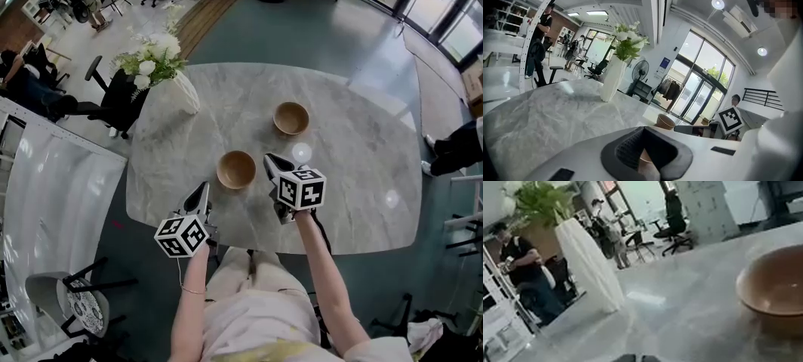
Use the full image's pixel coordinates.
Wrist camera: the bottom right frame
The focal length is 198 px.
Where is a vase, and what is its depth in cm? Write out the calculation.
Position in the image: (593, 266)
Edges: (572, 273), (602, 250)
Size in the image = sqrt((602 - 572)^2 + (273 - 250)^2) = 38 px
Actual size: about 7.8 cm
Depth = focal length * actual size / size in the image = 198 * 7.8 / 38 = 40.6 cm
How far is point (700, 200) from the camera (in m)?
3.100
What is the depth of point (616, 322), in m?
0.376
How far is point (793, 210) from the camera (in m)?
2.096
